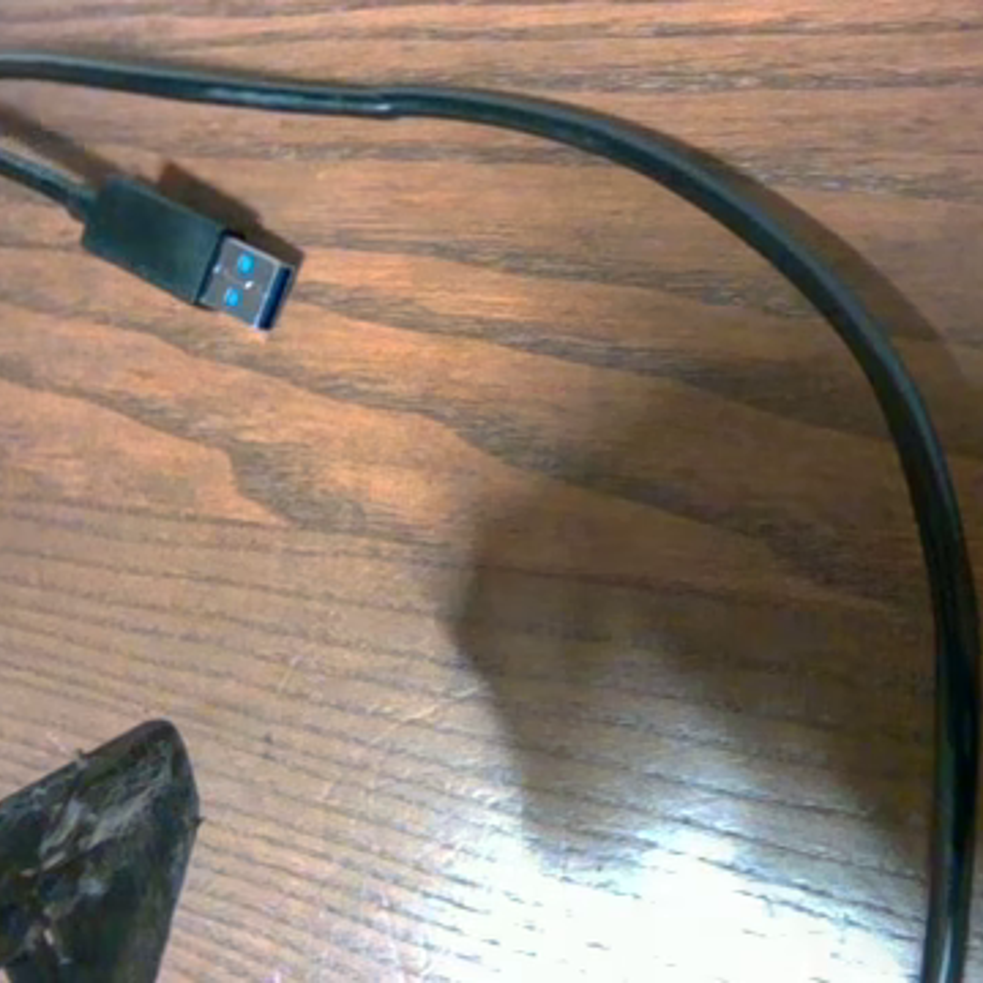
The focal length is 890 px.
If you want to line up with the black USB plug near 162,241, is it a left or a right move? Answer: Left
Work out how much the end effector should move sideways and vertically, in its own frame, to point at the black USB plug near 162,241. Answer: Left by 7.8cm and up by 4.6cm
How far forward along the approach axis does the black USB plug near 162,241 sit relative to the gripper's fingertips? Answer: About 8.8cm
